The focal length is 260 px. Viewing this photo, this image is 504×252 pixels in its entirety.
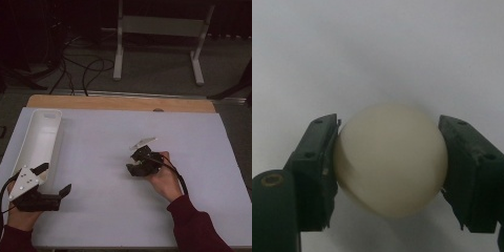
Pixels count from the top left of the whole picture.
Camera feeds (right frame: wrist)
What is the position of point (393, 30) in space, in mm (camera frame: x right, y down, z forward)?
(9, -59, 161)

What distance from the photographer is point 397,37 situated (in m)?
0.159

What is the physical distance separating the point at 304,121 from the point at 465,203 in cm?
9.2

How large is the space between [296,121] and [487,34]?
128 millimetres

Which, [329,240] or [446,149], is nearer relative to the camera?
[446,149]

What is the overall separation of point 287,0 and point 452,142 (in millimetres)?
140

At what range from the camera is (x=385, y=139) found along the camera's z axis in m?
0.082

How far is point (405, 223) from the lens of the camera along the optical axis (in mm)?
126

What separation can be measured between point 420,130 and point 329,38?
98mm

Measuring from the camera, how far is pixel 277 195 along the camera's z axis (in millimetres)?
61

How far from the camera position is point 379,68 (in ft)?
0.496

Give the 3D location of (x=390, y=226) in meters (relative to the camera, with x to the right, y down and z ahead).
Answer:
(0.006, 0.048, 0.125)

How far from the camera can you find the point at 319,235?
0.120 metres

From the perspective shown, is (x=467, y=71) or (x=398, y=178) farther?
(x=467, y=71)

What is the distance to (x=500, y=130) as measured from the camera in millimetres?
146

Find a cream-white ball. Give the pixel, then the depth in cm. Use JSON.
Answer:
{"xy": [391, 159], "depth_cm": 8.0}

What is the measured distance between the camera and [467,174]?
7.6cm
